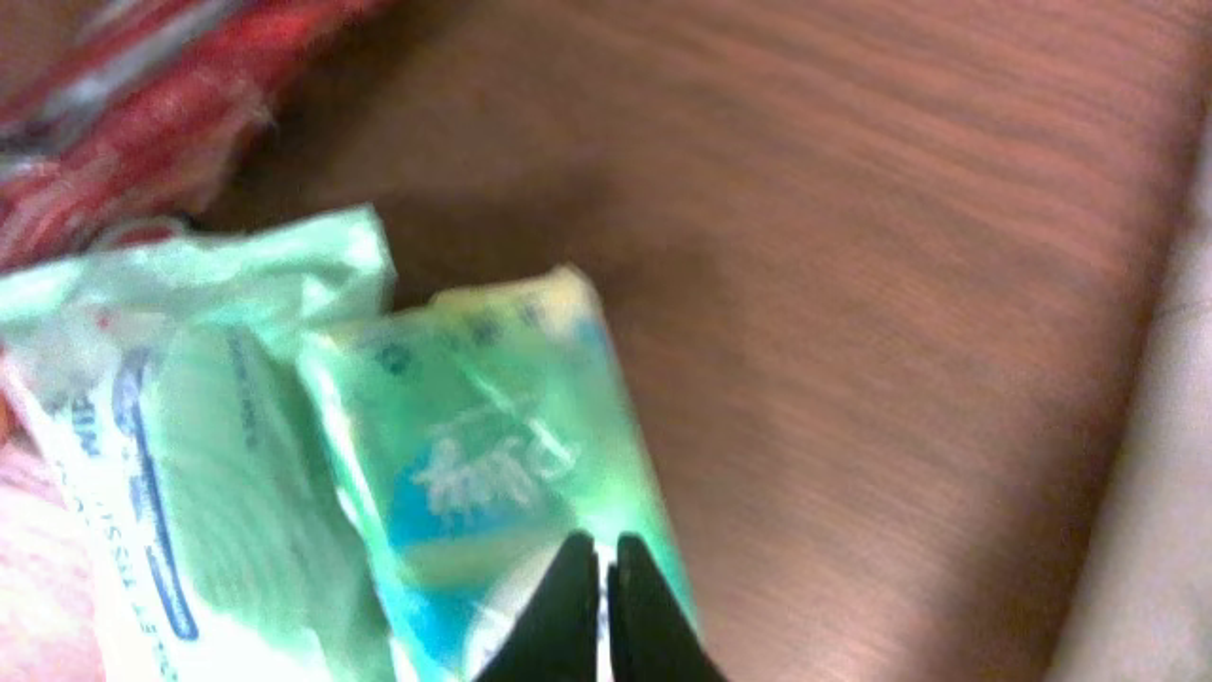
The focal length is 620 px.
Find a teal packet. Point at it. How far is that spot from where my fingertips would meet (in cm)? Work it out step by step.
Where the fingertips would meet: pixel (599, 564), depth ≈ 9.5 cm
Teal packet: pixel (489, 457), depth ≈ 9.1 cm
Ahead = object depth - fingertip depth = 9.1 - 9.5 = -0.4 cm
Right of the fingertips ≈ -1.6 cm
Down from the fingertips ≈ -1.7 cm
Distance = sqrt(ahead^2 + right^2 + down^2) = sqrt((-0.4)^2 + (-1.6)^2 + (-1.7)^2) = 2.4 cm
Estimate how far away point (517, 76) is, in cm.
13.1
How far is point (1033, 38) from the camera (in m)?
0.118
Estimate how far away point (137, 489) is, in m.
0.090
